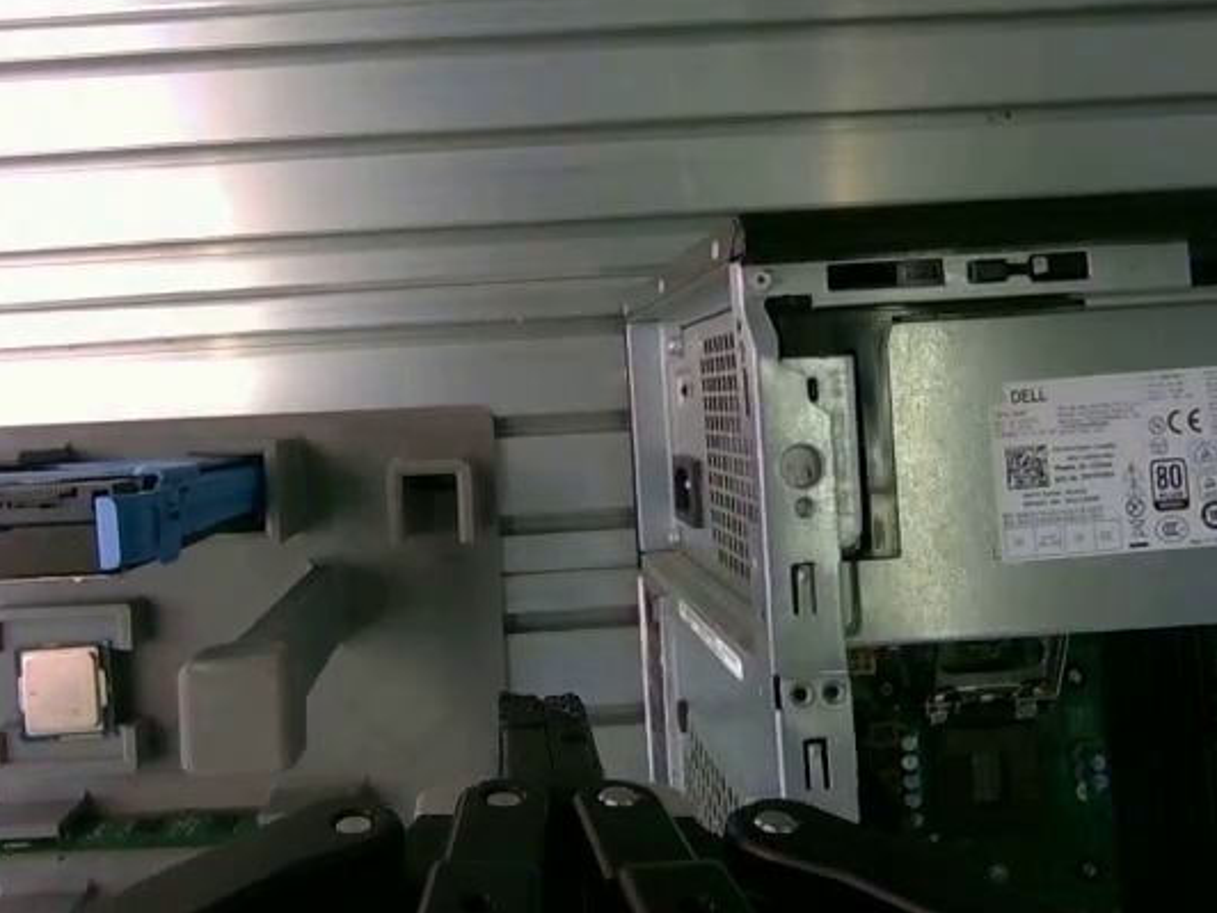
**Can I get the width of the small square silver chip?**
3.4 cm

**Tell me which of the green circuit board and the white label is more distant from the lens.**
The green circuit board

